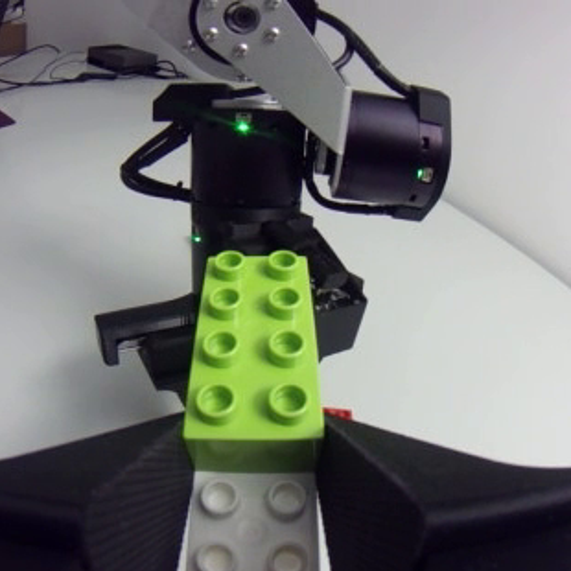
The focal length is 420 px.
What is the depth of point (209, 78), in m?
0.971
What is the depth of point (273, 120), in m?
0.171
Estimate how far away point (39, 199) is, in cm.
46.7
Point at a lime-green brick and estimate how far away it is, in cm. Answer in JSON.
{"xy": [253, 426], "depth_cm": 9.5}
